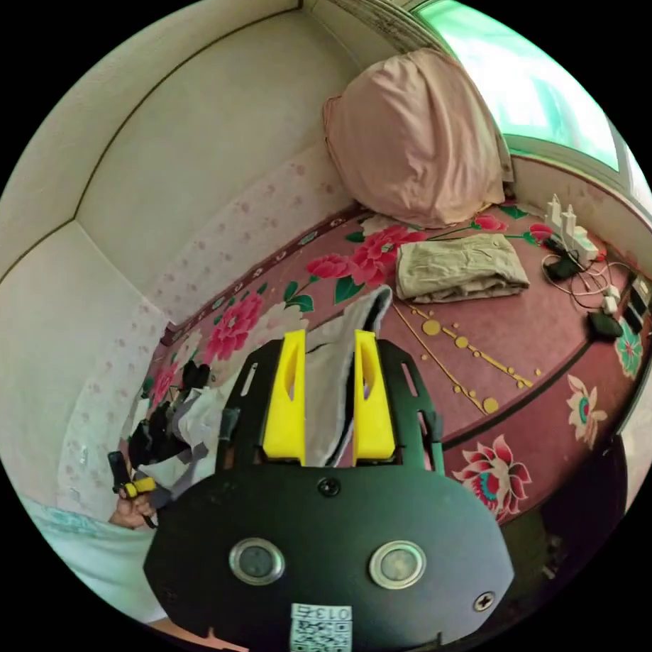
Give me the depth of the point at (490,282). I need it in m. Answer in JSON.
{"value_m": 0.43}
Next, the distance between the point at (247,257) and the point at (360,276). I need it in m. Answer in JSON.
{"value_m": 1.23}
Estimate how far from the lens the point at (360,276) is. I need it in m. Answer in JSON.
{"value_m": 0.82}
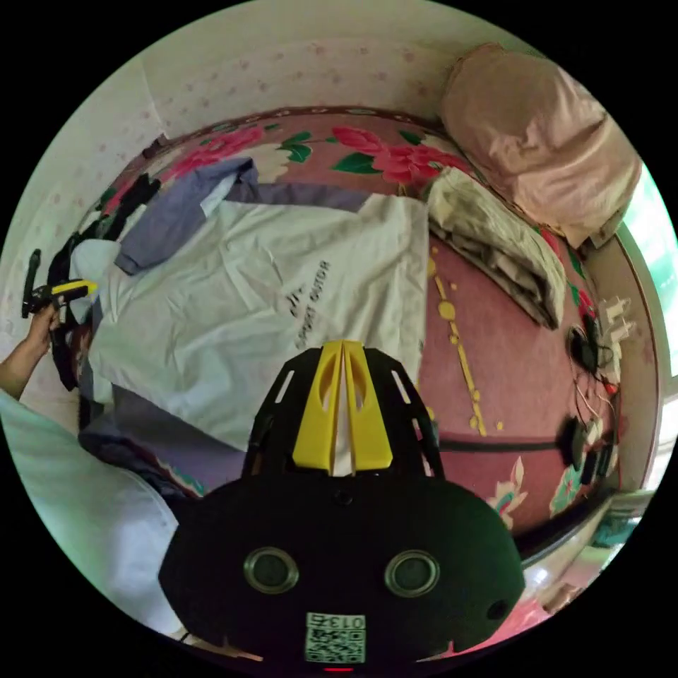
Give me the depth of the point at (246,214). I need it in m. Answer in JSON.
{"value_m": 0.33}
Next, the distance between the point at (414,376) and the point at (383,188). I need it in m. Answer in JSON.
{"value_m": 0.44}
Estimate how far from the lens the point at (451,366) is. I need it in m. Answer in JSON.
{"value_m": 0.27}
